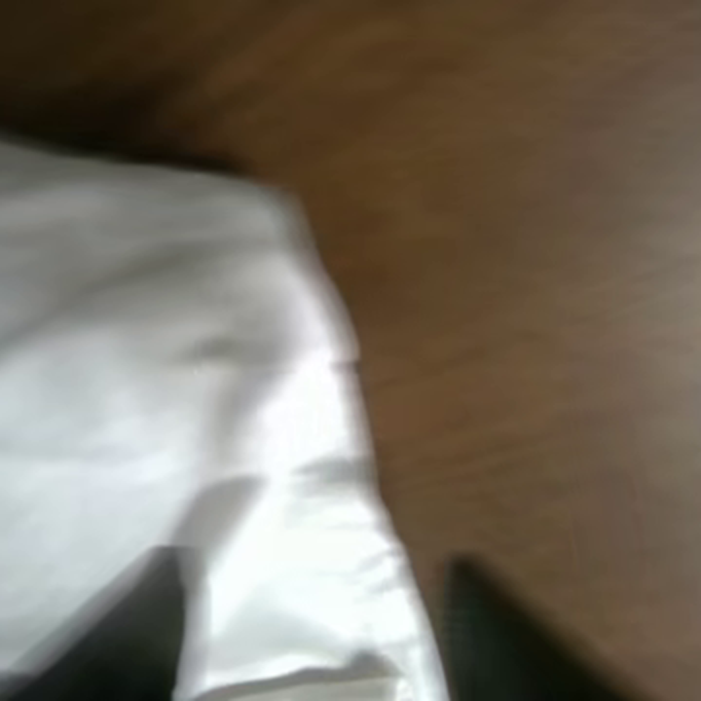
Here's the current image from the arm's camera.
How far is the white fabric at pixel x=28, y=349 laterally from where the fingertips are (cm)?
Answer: Left by 7.5 centimeters
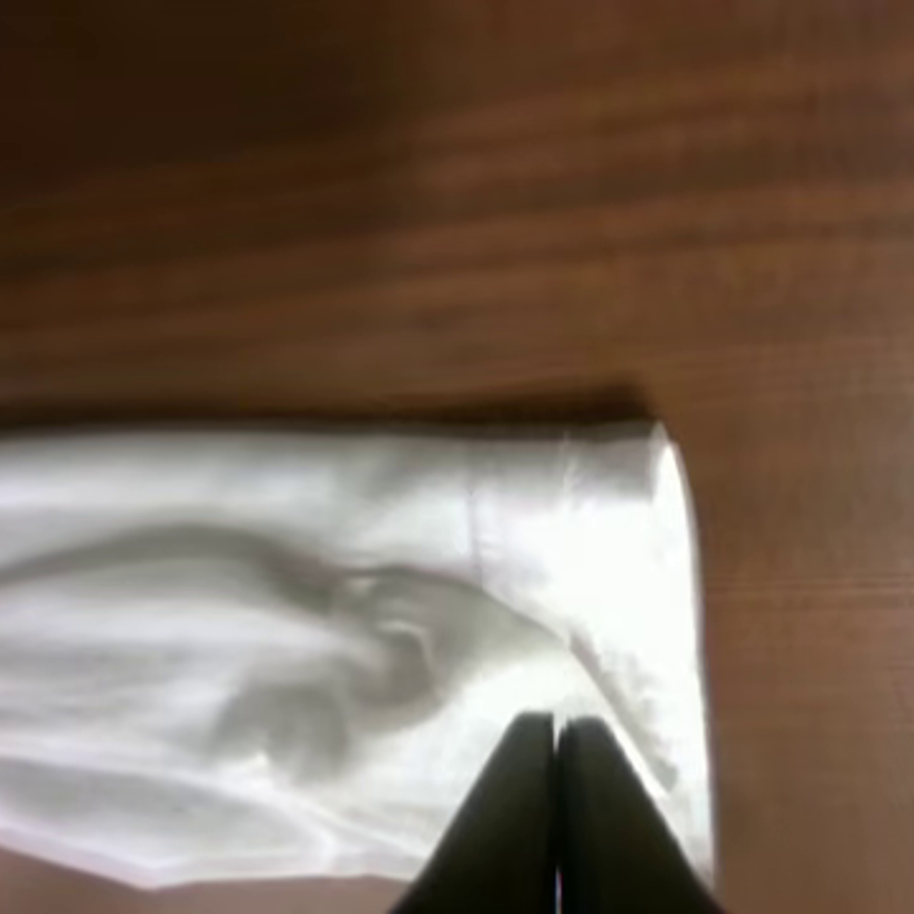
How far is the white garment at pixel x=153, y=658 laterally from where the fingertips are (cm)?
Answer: Left by 10.6 centimeters
